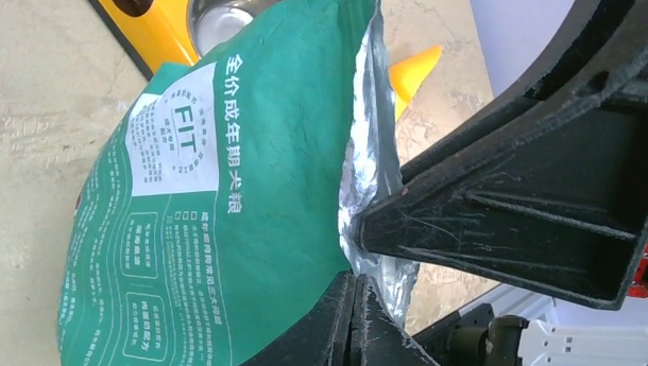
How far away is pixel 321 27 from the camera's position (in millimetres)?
161

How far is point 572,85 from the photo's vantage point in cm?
12.2

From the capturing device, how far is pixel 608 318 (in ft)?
2.396

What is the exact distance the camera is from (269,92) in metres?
0.171

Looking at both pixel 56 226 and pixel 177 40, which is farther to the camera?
pixel 177 40

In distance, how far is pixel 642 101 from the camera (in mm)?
111

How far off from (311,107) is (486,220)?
0.234 ft

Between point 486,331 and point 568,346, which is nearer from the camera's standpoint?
point 568,346

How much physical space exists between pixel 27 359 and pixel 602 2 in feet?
1.488

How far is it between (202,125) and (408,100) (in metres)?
0.467

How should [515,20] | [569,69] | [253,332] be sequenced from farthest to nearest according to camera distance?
[515,20], [253,332], [569,69]

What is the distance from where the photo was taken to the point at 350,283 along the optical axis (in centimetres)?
13.0

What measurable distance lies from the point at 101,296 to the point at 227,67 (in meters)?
0.143

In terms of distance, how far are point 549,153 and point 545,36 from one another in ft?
2.406

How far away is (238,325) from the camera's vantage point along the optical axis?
18.3cm

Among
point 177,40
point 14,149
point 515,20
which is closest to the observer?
point 14,149

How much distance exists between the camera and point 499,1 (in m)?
0.799

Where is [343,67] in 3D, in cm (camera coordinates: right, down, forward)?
(0.7, -3.8, 15.4)

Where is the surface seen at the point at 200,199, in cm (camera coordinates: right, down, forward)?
(-5.0, 0.7, 19.7)

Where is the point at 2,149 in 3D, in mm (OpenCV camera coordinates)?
(-257, -26, 403)

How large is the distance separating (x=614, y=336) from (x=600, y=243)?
1.273ft

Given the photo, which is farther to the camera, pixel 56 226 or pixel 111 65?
pixel 111 65

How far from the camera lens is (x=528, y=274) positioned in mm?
137
